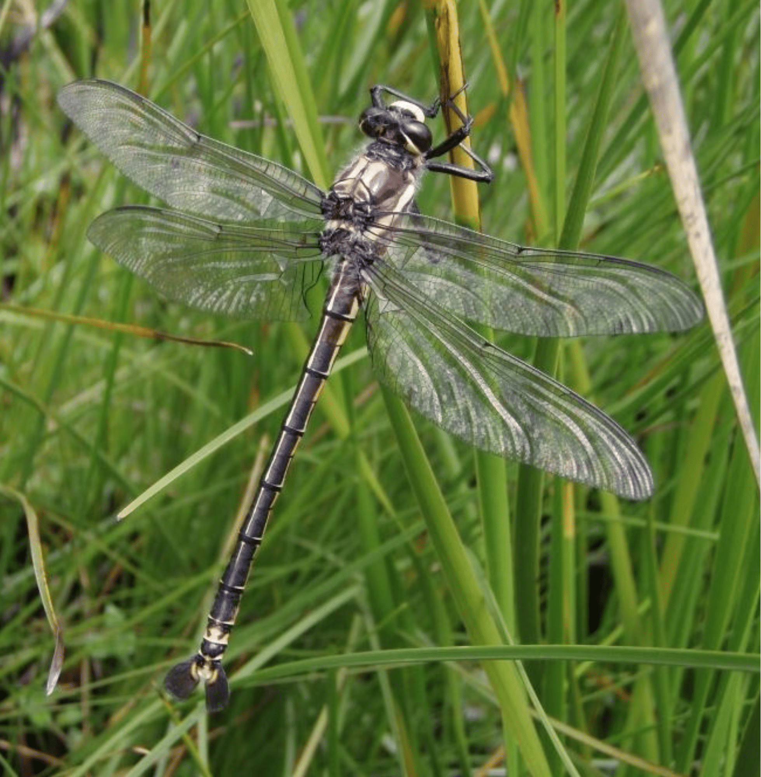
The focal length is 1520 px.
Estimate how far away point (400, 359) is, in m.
0.189
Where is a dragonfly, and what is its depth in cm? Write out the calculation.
Position in the image: (384, 275)
Opposite edges: (58, 98), (650, 471)
Span in the image = √((650 - 58)² + (471 - 98)²) = 700 px
Physical span ≈ 8.9 cm
Distance = focal length · physical span / span in the image = 1520 · 8.9 / 700 = 19.3 cm
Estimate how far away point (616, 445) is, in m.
0.165
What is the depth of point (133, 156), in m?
0.201
